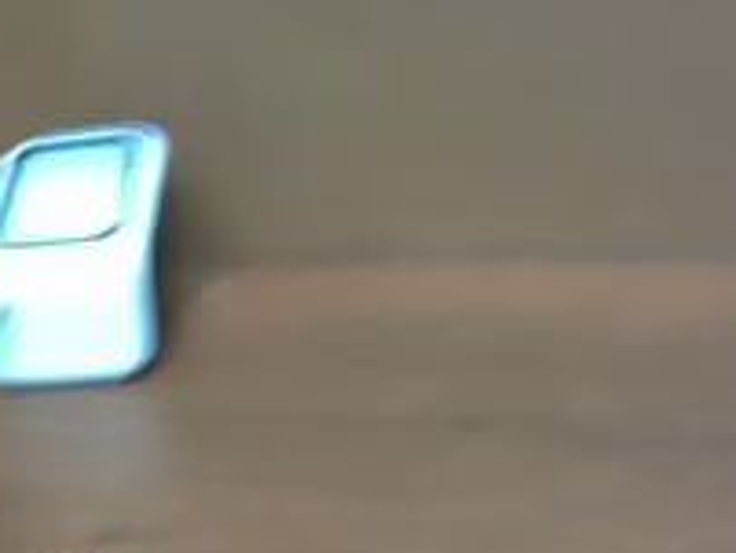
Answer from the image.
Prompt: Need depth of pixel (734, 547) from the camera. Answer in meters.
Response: The camera is 0.414 m from pixel (734, 547).

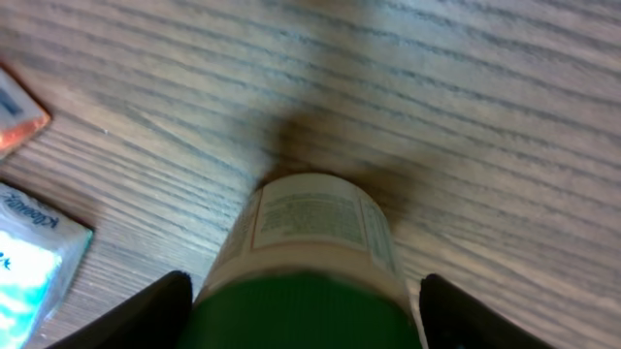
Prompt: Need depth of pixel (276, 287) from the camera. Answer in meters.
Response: The camera is 0.073 m from pixel (276, 287).

